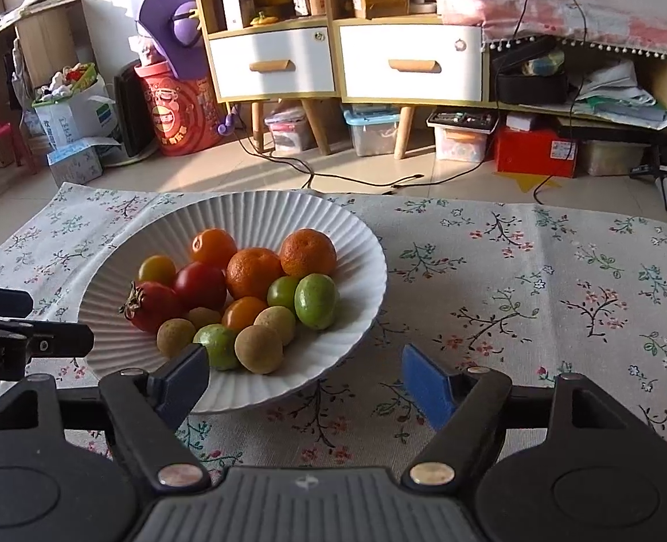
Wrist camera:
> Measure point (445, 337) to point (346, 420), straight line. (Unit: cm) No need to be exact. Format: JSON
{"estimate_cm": 8}
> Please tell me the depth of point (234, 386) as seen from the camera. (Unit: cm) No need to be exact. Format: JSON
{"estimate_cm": 21}
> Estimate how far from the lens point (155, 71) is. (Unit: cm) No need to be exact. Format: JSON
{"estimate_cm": 117}
